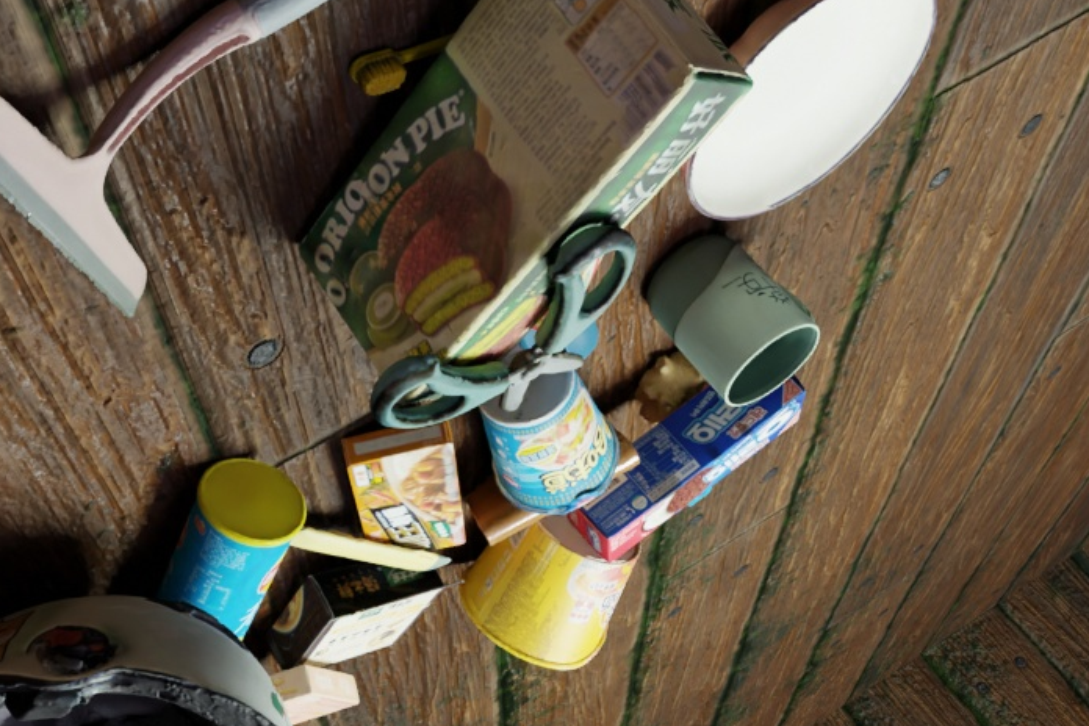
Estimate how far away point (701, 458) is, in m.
1.127
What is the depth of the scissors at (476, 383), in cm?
73.7
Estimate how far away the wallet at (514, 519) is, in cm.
112.3
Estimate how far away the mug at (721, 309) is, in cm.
105.1
